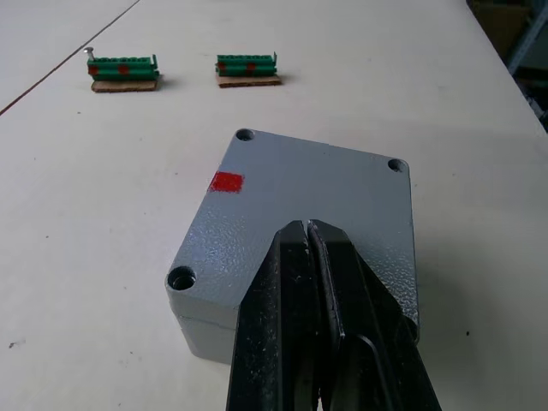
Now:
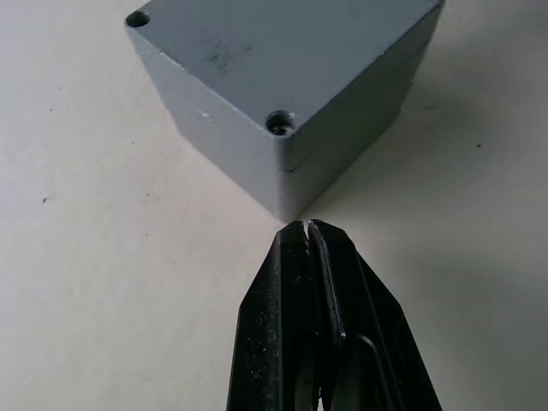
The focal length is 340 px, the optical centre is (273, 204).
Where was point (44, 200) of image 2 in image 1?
[11, 345]
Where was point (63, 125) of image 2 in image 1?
[56, 258]
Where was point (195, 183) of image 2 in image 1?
[184, 348]
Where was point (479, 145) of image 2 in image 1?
[472, 341]
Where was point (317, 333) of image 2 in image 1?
on the gripper
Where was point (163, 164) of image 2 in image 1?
[152, 320]
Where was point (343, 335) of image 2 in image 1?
on the gripper
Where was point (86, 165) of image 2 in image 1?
[69, 309]
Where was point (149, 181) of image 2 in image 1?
[134, 339]
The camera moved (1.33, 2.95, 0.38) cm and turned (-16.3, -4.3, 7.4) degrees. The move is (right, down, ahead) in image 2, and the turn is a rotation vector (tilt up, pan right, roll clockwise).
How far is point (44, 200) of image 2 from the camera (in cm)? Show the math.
Match in image 1: (11, 345)
Lens distortion: small
Corrected for the turn = (11, 345) rotated by (16.3, 4.3, -7.4) degrees = (80, 264)
Disparity in y = 264 - 200 = 64 px
Pixels from centre = 264 - 204 = 60 px
Depth = (focal length * move down - pixels from centre * move ahead) / disparity = (340 * 2.95 - 60 * 0.38) / 64 = (1003 - 22.8) / 64 = 980.2 / 64 = 15.3 cm
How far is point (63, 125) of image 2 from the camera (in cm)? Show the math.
Match in image 1: (56, 258)
Lens distortion: small
Corrected for the turn = (56, 258) rotated by (16.3, 4.3, -7.4) degrees = (95, 185)
Disparity in y = 185 - 125 = 60 px
Pixels from centre = 185 - 204 = -19 px
Depth = (focal length * move down - pixels from centre * move ahead) / disparity = (340 * 2.95 - (-19) * 0.38) / 60 = (1003 - (-7.22)) / 60 = 1010.22 / 60 = 16.8 cm
